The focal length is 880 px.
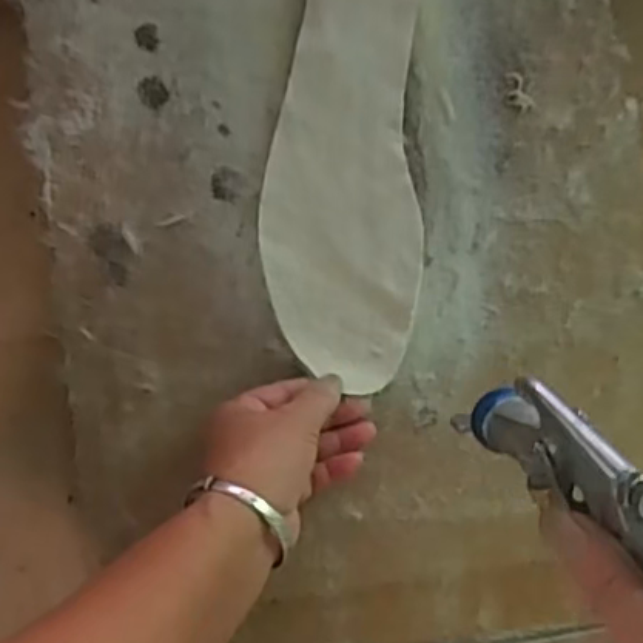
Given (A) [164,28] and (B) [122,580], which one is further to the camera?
(A) [164,28]

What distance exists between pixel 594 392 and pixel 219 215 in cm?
25.3

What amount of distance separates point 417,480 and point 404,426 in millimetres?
34

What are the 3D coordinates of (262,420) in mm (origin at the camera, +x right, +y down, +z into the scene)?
(-30, 52, 453)

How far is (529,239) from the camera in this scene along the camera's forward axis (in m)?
0.542

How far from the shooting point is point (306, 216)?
52.8 cm

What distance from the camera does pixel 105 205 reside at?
527 mm

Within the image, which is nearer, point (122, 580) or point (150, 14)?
point (122, 580)

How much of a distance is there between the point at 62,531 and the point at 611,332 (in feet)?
1.167

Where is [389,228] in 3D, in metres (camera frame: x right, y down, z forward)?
(0.041, -0.054, 0.530)

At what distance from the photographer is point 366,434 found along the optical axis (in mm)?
516

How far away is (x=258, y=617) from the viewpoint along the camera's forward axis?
1.695 feet

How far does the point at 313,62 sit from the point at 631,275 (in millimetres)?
231

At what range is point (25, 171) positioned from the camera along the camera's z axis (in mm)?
532

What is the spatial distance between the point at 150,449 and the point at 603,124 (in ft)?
1.112

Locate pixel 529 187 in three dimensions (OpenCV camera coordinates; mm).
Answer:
(128, -81, 545)

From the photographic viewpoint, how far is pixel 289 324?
0.523 metres

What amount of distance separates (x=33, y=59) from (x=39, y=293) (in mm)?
133

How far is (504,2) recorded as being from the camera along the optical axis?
55.3 cm

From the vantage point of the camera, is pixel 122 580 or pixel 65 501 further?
pixel 65 501

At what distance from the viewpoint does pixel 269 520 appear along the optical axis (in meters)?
0.423
